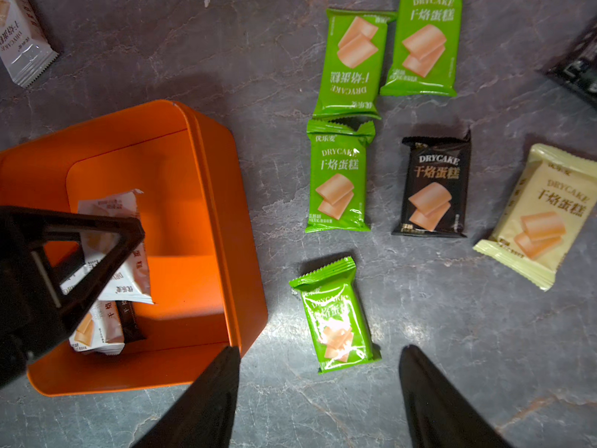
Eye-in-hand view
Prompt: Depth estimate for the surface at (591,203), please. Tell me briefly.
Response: 0.153 m.

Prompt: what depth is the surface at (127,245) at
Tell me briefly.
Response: Its depth is about 0.184 m.

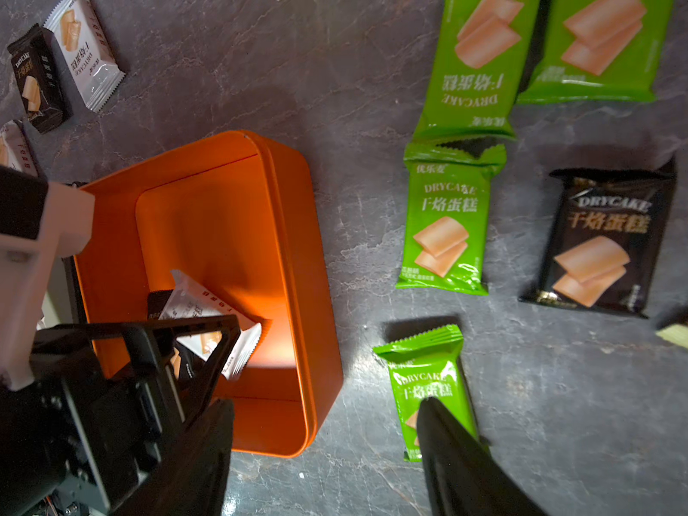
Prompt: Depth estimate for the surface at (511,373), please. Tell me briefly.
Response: 0.187 m.

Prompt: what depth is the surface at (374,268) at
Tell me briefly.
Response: Its depth is about 0.203 m.

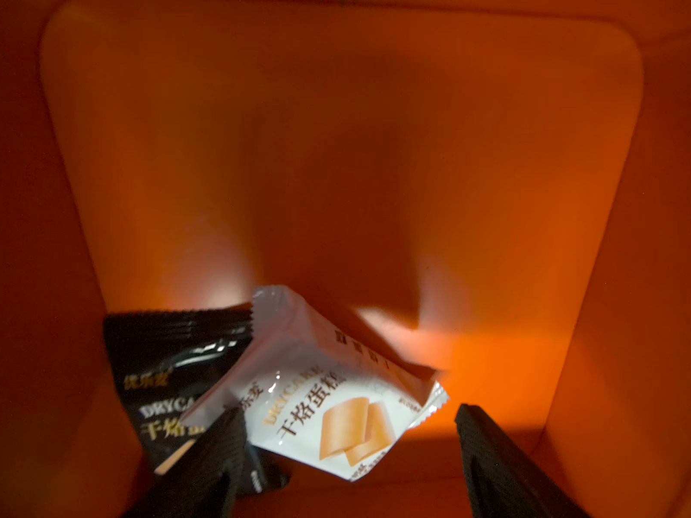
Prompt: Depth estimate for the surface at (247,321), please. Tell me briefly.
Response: 0.106 m.

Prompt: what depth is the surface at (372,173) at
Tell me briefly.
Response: Its depth is about 0.096 m.

